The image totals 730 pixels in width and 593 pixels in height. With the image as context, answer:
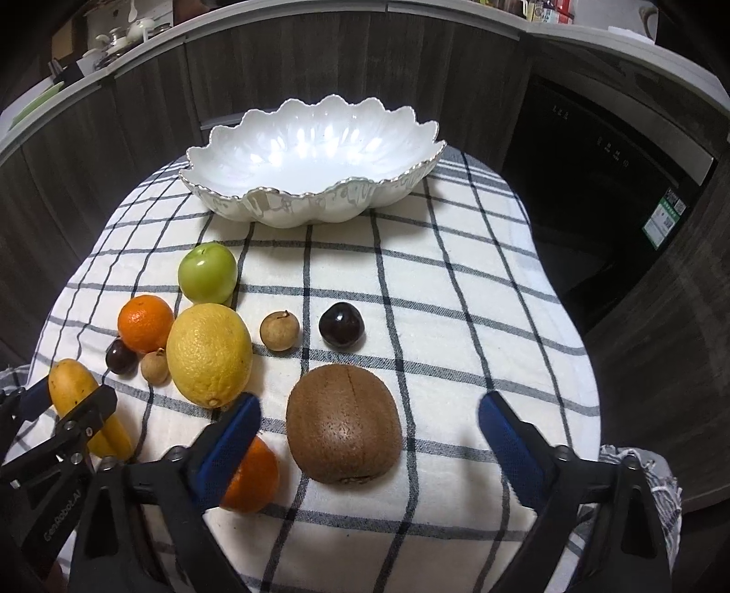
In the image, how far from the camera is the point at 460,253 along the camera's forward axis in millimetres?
244

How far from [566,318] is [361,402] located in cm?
20.6

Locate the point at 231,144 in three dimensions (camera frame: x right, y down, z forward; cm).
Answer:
(-18.1, -22.3, 28.6)

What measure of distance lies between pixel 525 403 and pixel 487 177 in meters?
0.312

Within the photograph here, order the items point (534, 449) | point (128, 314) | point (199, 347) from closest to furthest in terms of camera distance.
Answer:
point (534, 449), point (199, 347), point (128, 314)

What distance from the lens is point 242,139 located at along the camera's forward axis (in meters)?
0.298

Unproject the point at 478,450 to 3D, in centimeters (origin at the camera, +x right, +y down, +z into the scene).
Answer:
(6.7, 8.3, 14.9)

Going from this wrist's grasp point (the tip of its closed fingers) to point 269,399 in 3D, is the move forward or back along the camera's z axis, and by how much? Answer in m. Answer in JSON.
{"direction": "forward", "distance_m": 0.033}

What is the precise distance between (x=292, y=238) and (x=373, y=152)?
0.179m

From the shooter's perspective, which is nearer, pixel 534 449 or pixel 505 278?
pixel 534 449

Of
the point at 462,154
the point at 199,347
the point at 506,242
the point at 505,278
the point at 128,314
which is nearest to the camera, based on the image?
the point at 199,347

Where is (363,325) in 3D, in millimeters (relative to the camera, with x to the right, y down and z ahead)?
(-3, 7, 182)

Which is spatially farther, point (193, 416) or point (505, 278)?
point (505, 278)

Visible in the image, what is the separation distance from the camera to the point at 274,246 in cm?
24.0

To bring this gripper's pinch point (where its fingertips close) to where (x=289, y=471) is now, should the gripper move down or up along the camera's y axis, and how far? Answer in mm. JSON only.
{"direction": "down", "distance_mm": 54}

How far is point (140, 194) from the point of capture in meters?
0.305

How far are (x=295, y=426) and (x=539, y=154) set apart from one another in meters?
0.750

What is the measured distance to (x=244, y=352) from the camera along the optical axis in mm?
143

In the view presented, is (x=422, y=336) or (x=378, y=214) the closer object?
(x=422, y=336)

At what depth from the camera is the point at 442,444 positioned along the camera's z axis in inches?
5.99

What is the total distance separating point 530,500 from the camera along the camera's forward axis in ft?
0.200

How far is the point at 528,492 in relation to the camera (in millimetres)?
63

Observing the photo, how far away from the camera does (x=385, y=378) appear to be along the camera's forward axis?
0.577ft

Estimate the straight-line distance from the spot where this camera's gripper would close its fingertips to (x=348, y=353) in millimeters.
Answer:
59

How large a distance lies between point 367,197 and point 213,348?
0.497 feet

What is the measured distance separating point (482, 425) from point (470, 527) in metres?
0.079

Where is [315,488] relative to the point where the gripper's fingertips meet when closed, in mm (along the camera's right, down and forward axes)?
(-31, 61, 5)
